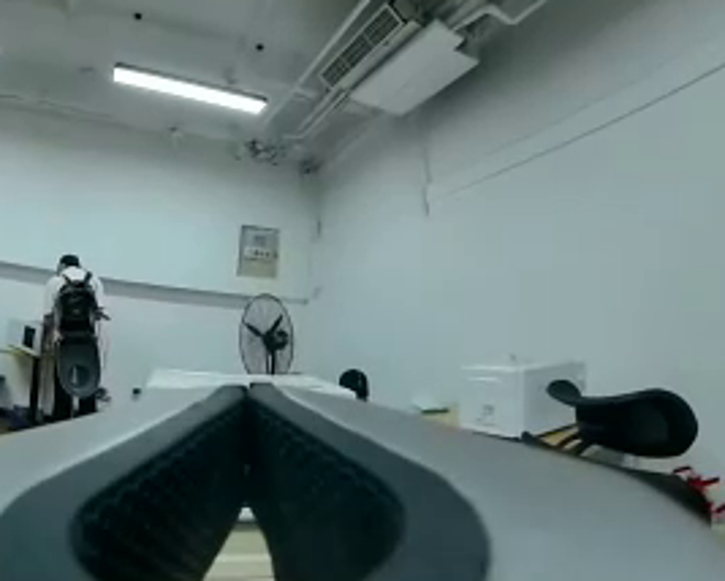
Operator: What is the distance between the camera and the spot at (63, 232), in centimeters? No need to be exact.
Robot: 336 cm
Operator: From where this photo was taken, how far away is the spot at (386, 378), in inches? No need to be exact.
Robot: 147 in
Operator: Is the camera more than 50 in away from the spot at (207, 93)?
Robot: yes
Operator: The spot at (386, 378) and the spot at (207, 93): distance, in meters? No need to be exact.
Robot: 2.85 m
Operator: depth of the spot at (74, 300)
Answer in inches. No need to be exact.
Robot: 102 in
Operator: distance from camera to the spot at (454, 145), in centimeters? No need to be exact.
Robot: 315 cm
